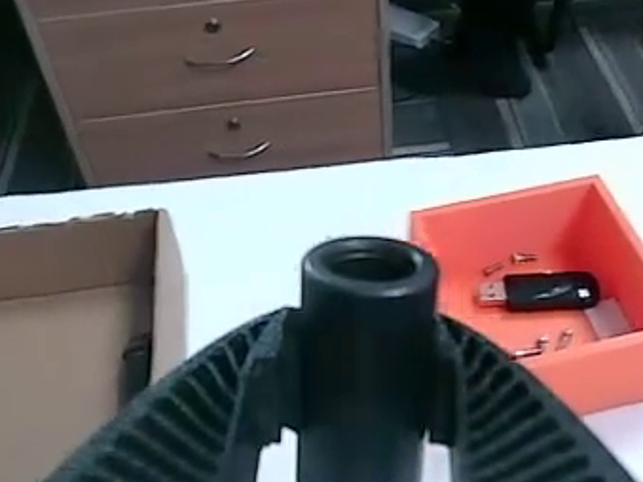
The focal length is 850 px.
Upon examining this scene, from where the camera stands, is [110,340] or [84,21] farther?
[84,21]

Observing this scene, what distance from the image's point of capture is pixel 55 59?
121.6cm

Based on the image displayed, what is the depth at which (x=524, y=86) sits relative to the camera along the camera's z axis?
1.52m

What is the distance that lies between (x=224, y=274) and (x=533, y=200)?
0.545ft

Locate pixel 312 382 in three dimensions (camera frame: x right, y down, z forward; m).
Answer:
(-0.001, 0.022, 0.137)

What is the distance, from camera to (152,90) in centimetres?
125.8

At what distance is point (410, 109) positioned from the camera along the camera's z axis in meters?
1.53

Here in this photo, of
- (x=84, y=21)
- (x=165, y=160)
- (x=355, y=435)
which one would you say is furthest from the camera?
(x=165, y=160)

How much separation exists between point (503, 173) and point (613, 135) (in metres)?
1.03

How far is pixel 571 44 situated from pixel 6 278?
139.1cm

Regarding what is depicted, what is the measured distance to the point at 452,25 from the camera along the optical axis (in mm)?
1672

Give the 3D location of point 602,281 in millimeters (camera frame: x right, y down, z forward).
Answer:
(140, 21, 419)

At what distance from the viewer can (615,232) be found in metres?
0.40

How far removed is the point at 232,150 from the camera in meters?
1.34

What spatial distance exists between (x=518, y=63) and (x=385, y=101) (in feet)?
1.21

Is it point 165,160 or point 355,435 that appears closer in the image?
point 355,435

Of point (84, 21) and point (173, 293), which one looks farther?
point (84, 21)

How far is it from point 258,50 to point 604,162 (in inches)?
31.71

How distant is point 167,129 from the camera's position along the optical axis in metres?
1.31

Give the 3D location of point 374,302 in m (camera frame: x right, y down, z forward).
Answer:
(0.008, 0.009, 0.126)

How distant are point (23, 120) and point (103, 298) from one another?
1.31 m

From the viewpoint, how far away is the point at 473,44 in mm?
1527

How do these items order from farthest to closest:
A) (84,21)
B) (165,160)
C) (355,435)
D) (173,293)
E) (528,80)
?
(528,80) → (165,160) → (84,21) → (173,293) → (355,435)
